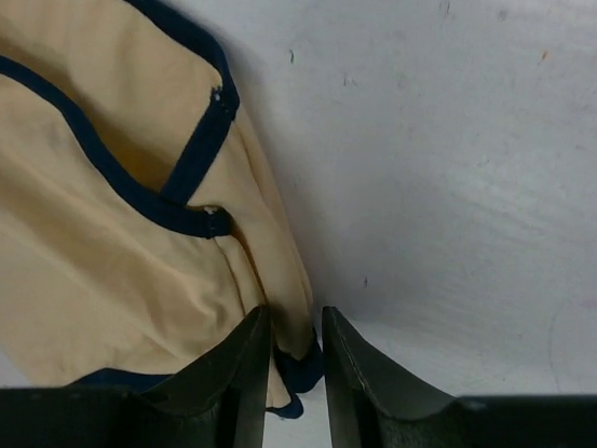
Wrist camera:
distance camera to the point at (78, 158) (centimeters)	14
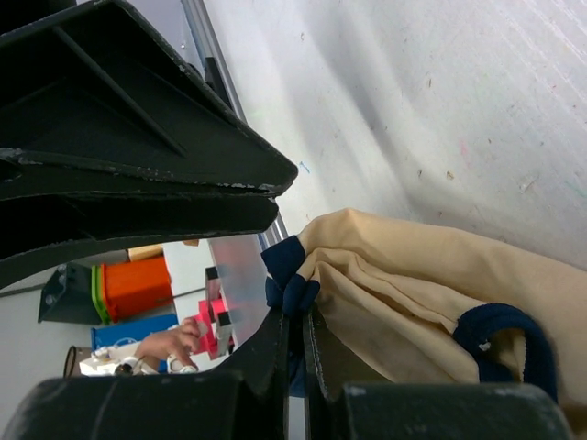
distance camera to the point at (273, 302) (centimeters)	13
